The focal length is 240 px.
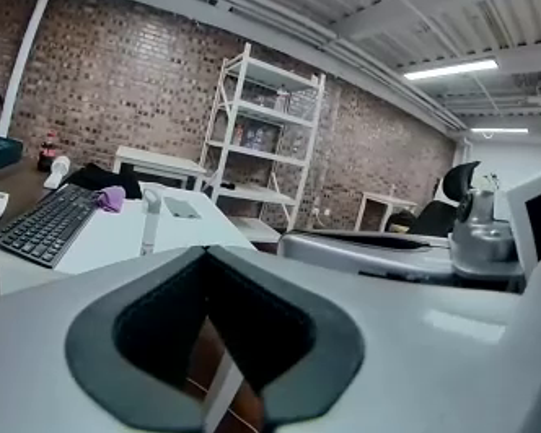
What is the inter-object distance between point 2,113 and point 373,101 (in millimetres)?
5010

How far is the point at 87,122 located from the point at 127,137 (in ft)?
1.454

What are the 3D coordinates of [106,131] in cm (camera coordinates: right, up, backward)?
(-157.9, 75.8, -192.8)

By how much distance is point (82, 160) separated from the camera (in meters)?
1.895

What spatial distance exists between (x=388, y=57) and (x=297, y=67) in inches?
71.26

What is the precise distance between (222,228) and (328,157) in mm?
3052

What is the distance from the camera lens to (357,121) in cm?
370.1

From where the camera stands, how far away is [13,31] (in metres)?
1.029

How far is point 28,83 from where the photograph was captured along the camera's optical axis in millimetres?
1333

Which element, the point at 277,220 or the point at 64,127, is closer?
the point at 64,127

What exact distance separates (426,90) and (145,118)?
4864mm

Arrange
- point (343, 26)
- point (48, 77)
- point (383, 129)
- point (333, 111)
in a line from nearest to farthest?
1. point (48, 77)
2. point (343, 26)
3. point (333, 111)
4. point (383, 129)

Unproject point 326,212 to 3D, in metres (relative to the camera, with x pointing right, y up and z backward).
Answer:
(0.834, 0.044, -3.850)

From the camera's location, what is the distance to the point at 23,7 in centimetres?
97.0

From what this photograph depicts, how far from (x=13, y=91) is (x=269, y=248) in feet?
10.042

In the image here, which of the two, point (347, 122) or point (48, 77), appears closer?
point (48, 77)

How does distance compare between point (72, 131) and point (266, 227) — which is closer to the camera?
point (72, 131)

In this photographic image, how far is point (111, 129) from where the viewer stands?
1951 mm

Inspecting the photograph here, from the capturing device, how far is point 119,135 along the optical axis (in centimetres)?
201.7

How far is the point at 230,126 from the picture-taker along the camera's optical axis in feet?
6.629

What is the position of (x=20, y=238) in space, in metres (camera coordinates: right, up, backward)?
(-0.409, -0.076, -0.298)

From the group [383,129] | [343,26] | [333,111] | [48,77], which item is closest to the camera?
[48,77]

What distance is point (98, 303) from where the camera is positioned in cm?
6.3
